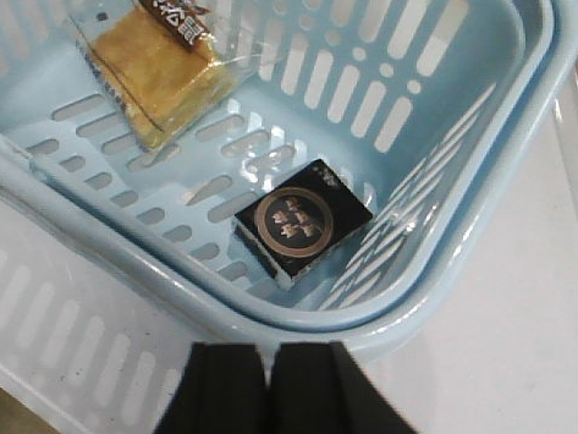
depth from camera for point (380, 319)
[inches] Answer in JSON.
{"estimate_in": 7.6}

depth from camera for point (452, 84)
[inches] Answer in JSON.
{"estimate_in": 13.1}

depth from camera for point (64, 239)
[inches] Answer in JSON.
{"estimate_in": 8.1}

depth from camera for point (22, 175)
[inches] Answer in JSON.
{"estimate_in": 8.1}

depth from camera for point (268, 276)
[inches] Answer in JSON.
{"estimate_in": 15.1}

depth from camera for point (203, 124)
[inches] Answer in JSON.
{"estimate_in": 16.9}

